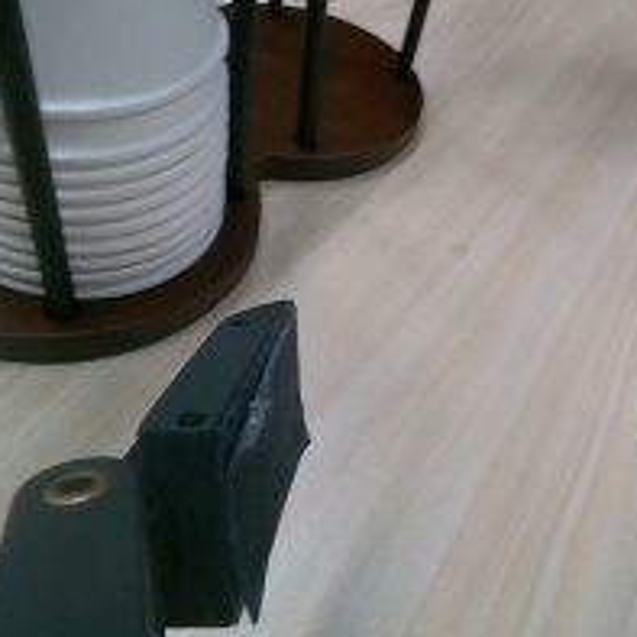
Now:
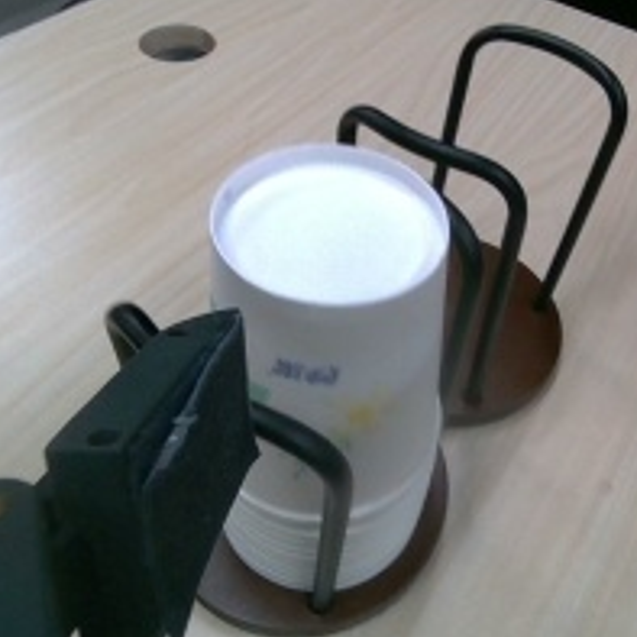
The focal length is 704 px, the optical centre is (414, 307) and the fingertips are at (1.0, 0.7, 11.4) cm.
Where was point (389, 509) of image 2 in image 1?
[154, 167]
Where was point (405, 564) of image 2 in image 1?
[190, 284]
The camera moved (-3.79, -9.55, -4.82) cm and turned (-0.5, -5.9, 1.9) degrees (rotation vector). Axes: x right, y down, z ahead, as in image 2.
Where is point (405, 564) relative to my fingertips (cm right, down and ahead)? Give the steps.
Same point in image 1: (190, 284)
Lens distortion: small
With the camera's turn undone = (190, 284) rotated by (0.5, 5.9, -1.9) degrees = (267, 285)
Parallax in y = 285 - 564 = -279 px
Pixels from centre = 285 - 307 = -22 px
Depth = (focal length · move down - pixels from centre · move ahead) / parallax = (704 · (-9.55) - (-22) · (-4.82)) / (-279) = (-6723.2 - 106.04) / (-279) = -6829.24 / (-279) = 24.5 cm
Right of the camera = (x - centre x) · depth / focal length = (405 - 414) · 24.5 / 704 = -0.3 cm
Down from the camera = (y - centre y) · depth / focal length = (564 - 307) · 24.5 / 704 = 8.9 cm
From the fingertips = (right, down, depth) - fingertips = (-0.3, 8.9, 24.5) - (1.0, 0.7, 11.4) = (-1.3, 8.2, 13.1) cm
Between the fingers? no
